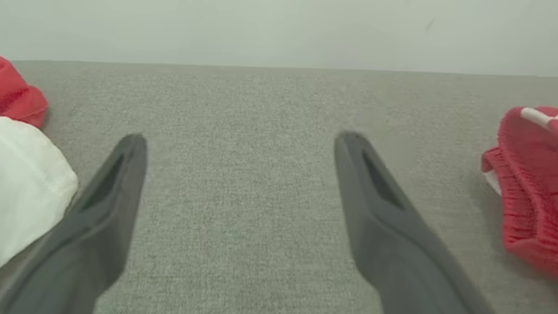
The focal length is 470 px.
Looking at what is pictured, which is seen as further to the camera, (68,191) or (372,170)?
(68,191)

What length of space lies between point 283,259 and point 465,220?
0.349 ft

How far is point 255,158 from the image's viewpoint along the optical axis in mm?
292

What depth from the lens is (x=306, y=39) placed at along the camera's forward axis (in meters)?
0.59

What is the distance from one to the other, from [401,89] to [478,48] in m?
0.29

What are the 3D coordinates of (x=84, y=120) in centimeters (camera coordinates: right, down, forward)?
(-14.0, -2.7, 32.1)

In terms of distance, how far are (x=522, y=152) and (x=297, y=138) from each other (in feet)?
0.43

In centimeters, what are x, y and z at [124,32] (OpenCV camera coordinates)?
(-19.2, -15.6, 55.5)

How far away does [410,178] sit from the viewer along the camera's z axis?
0.948 ft

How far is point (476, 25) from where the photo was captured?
0.61 m

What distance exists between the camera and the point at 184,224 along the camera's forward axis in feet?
0.79

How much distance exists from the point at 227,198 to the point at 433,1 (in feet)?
1.47

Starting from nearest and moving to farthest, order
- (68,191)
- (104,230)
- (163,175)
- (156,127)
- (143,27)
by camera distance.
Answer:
(104,230) < (68,191) < (163,175) < (156,127) < (143,27)

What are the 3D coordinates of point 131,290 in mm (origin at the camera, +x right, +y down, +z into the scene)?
(-67, 61, 207)

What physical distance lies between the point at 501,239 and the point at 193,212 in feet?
0.54

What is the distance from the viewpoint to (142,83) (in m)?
0.38

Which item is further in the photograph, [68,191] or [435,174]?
[435,174]

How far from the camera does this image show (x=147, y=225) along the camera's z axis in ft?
0.78

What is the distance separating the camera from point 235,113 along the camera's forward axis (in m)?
0.34

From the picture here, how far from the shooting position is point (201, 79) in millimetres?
395

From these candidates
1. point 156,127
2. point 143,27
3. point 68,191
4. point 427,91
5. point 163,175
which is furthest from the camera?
point 143,27

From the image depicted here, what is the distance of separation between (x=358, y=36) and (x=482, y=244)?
0.40 m
